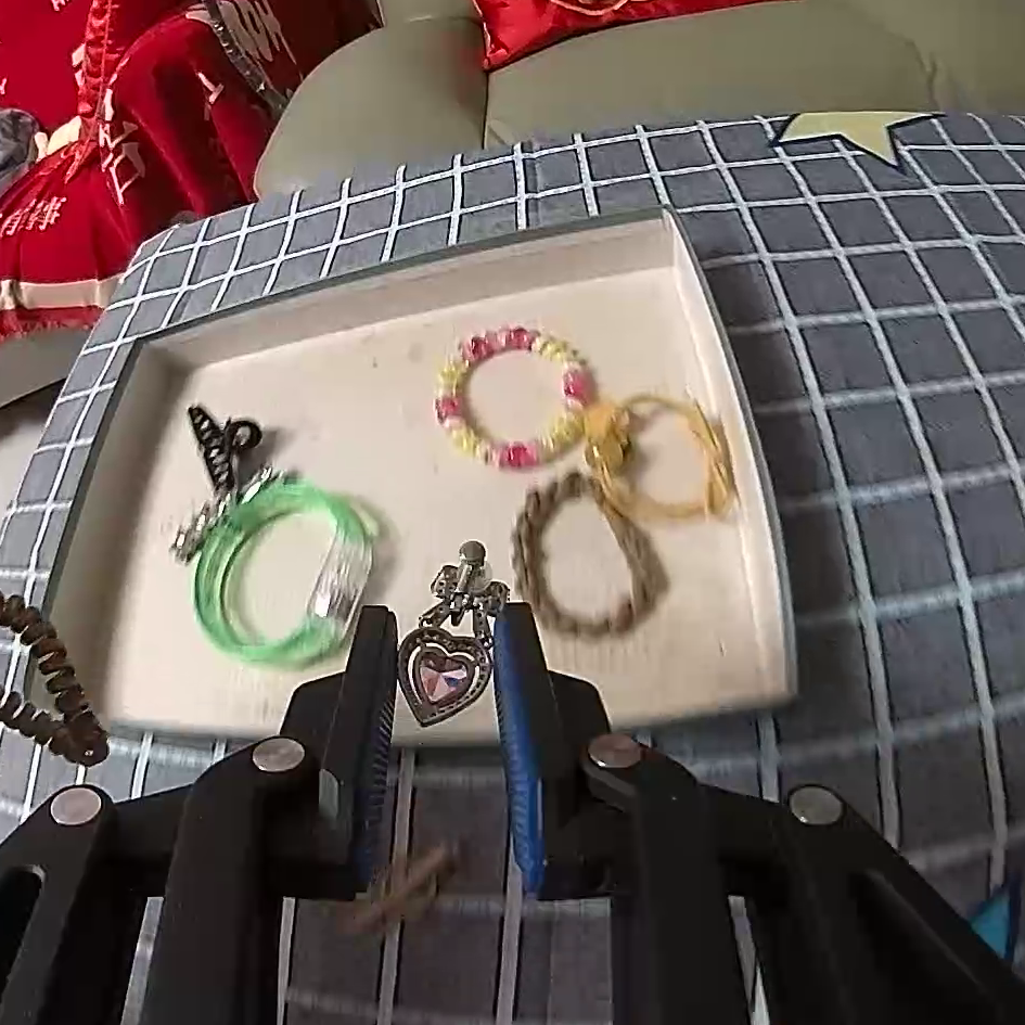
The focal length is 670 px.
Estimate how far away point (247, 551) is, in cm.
27.8
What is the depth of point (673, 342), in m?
0.270
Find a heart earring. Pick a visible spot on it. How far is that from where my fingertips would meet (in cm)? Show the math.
Where the fingertips would meet: pixel (445, 644), depth ≈ 12.9 cm
Heart earring: pixel (443, 670), depth ≈ 12.7 cm
Ahead = object depth - fingertip depth = 12.7 - 12.9 = -0.2 cm
Right of the fingertips ≈ 0.0 cm
Down from the fingertips ≈ 0.5 cm
Straight-line distance = sqrt(ahead^2 + right^2 + down^2) = sqrt((-0.2)^2 + 0.0^2 + 0.5^2) = 0.5 cm
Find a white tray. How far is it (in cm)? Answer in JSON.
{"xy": [334, 368], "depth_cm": 32.5}
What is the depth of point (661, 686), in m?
0.197
